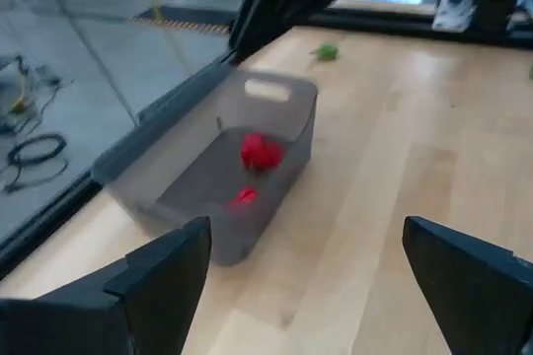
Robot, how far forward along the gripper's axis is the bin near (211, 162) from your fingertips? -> Estimated 0.260 meters.
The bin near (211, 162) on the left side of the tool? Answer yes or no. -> Yes
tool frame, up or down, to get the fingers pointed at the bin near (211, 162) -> Move the gripper down.
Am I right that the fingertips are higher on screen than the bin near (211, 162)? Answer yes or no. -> No.
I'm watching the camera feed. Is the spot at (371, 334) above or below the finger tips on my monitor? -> In the shot, the spot at (371, 334) is below the finger tips.
